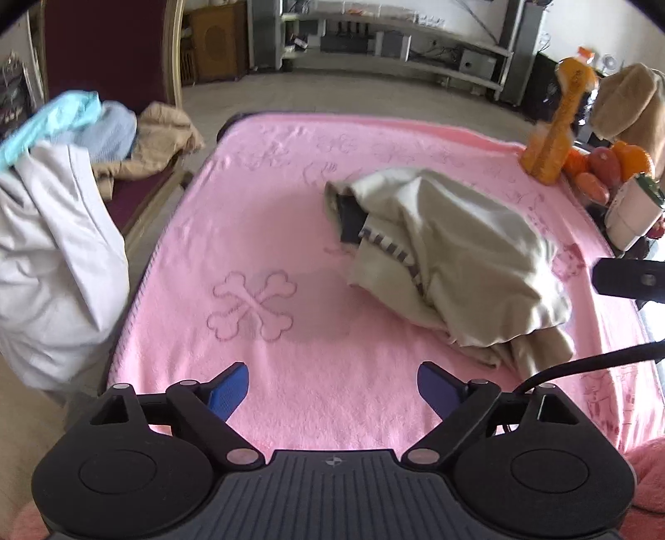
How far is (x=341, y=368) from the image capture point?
249mm

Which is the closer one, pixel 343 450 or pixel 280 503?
pixel 280 503

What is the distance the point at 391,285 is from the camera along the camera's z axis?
10.55 inches

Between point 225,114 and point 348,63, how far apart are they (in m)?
1.045

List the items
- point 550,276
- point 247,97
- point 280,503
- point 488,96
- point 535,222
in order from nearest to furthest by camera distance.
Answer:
point 280,503
point 550,276
point 535,222
point 247,97
point 488,96

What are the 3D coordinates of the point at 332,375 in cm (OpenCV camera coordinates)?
(-0.2, 6.9, 24.5)

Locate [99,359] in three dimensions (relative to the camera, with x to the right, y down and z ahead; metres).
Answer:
(-0.247, 0.073, 0.248)

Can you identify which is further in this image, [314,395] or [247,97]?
[247,97]

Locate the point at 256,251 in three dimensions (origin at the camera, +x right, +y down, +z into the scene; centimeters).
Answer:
(-8.3, -4.1, 31.6)

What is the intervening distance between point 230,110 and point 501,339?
1684mm

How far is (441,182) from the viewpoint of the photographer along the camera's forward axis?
349 mm

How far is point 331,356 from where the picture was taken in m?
0.255

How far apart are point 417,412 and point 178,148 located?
0.426 m

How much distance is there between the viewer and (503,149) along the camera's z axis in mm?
496

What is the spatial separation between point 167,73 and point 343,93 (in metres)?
1.506

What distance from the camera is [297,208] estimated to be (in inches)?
14.10

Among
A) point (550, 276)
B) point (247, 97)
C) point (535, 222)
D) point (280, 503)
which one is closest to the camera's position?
point (280, 503)

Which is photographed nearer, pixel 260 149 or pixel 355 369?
pixel 355 369

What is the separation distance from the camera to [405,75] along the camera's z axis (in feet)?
5.934

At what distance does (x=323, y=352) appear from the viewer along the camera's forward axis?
0.842ft

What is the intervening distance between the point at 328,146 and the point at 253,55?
1942 mm

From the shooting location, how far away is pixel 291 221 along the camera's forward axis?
344 millimetres

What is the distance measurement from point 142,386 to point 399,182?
0.342 metres
